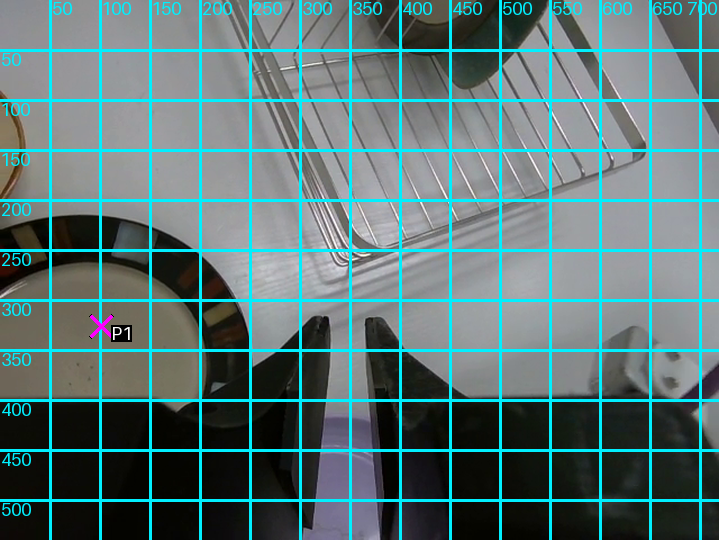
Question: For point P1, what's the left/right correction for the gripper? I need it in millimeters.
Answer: left: 182

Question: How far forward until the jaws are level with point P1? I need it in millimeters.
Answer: 89

